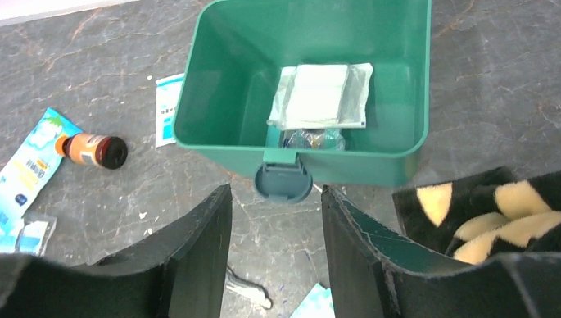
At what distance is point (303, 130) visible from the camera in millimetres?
395

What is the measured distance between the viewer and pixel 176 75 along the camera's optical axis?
0.50 meters

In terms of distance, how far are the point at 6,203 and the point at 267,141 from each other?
40.7cm

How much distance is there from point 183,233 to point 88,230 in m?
0.45

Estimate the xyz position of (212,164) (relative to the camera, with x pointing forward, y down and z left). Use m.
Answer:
(0.440, 0.006, 0.084)

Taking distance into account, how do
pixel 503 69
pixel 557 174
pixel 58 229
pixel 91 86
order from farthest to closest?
pixel 91 86 → pixel 58 229 → pixel 503 69 → pixel 557 174

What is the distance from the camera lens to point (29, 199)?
19.92 inches

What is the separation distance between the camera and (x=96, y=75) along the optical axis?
0.56m

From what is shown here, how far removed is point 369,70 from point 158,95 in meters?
0.29

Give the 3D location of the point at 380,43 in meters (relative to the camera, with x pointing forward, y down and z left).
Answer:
(0.375, -0.123, -0.107)

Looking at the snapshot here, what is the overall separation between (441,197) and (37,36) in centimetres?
71.8

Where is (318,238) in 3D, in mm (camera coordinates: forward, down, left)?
(374, 83, -40)

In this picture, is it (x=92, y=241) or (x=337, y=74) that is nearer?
(x=337, y=74)

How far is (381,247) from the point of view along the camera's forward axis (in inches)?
3.25

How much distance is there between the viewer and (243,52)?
1.369 ft

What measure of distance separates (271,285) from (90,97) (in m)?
0.40

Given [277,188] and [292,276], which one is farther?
[292,276]

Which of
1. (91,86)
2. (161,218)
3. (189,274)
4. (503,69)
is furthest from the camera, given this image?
(91,86)

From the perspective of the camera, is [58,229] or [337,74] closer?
[337,74]

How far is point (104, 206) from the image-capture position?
0.47 metres

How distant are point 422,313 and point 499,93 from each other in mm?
378

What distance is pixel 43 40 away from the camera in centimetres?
62.8

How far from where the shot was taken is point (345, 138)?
1.298 feet
